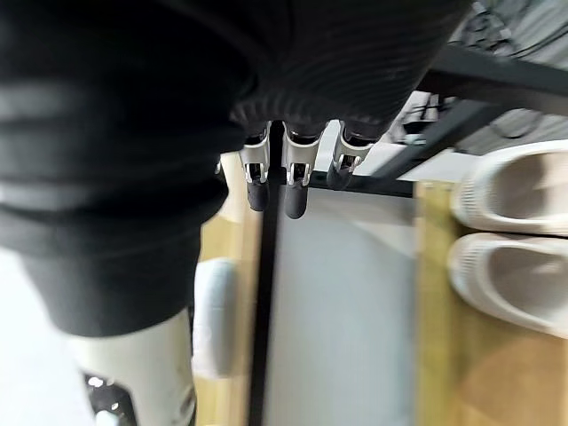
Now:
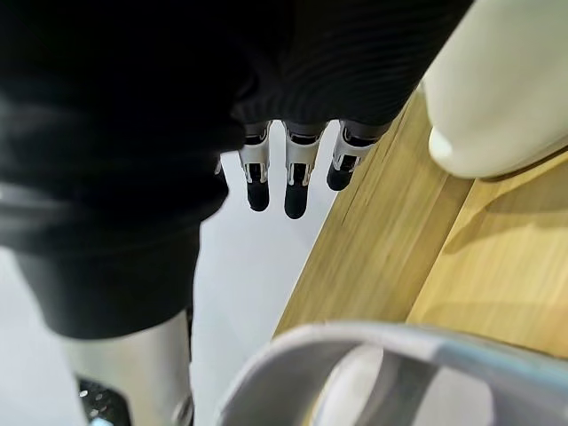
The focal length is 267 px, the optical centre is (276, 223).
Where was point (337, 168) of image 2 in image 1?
on the gripper
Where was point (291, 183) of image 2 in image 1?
on the gripper
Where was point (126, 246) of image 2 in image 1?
on the gripper
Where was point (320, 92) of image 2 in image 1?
on the gripper
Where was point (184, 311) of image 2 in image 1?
on the gripper
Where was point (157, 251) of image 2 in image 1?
on the gripper
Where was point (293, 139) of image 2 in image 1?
on the gripper
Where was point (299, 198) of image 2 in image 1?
on the gripper
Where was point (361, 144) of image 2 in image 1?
on the gripper
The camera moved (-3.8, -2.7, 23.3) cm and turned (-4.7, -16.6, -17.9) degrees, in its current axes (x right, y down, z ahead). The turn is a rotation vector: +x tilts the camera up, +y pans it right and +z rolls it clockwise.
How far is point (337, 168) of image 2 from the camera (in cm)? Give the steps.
Match in image 1: it moves with the camera, so can't triangulate
Depth by eye ~ 13.9 cm
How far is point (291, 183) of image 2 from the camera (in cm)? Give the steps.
Match in image 1: it moves with the camera, so can't triangulate
Depth by eye ~ 14.9 cm
